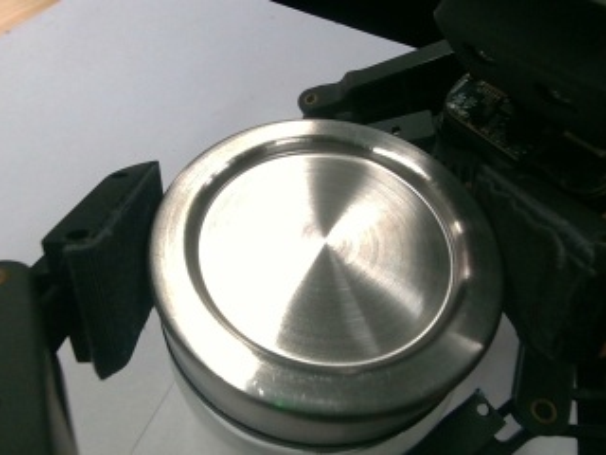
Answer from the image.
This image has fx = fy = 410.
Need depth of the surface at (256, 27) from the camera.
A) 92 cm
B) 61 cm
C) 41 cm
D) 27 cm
C
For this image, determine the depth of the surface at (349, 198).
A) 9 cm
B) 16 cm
A
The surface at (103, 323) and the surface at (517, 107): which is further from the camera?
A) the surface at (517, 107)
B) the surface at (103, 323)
A
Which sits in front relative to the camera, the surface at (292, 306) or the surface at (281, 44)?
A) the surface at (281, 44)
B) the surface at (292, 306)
B
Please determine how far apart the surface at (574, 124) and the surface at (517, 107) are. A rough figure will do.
2 cm
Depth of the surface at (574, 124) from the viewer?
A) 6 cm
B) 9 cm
B
